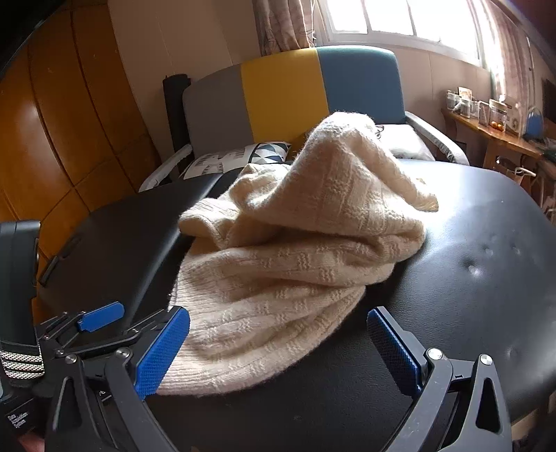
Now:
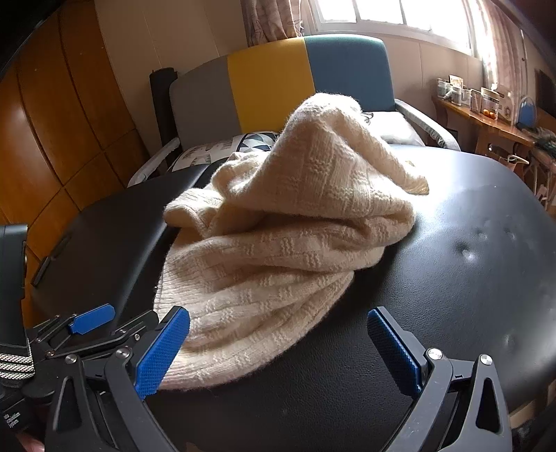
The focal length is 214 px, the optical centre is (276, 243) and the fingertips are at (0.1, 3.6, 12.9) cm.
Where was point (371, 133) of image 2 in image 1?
[386, 153]
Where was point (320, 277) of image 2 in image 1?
[334, 291]
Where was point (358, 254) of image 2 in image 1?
[371, 270]
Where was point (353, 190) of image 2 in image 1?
[369, 209]
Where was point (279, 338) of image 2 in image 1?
[293, 348]
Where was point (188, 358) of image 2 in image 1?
[203, 365]
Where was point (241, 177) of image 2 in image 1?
[259, 191]
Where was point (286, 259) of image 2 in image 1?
[302, 273]
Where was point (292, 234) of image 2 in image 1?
[308, 249]
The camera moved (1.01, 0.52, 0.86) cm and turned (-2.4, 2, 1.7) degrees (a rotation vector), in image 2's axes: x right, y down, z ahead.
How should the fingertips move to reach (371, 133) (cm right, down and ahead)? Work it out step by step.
Same point in image 1: (386, 153)
Lens distortion: too large to triangulate
Estimated depth ≈ 17.2 cm
Right of the camera ≈ 9.1 cm
Down from the camera ≈ -10.6 cm
From the fingertips = (right, down, depth) - fingertips = (9.1, -10.6, 17.2) - (0.1, 3.6, 12.9) = (9.0, -14.2, 4.3) cm
Is that point where the fingertips would close? no
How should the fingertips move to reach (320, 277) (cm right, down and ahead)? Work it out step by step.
Same point in image 1: (334, 291)
Lens distortion: small
With the camera's turn undone = (334, 291) rotated by (2.4, -2, -1.7) degrees = (327, 280)
Disparity in x = 327 - 320 = 7 px, too small to triangulate
Estimated depth ≈ 20.3 cm
Right of the camera = (x - centre x) × depth / focal length = (320 - 276) × 20.3 / 214 = 4.2 cm
Down from the camera = (y - centre y) × depth / focal length = (277 - 243) × 20.3 / 214 = 3.2 cm
From the fingertips = (right, down, depth) - fingertips = (4.2, 3.2, 20.3) - (0.1, 3.6, 12.9) = (4.1, -0.4, 7.4) cm
Is that point where the fingertips would close? no
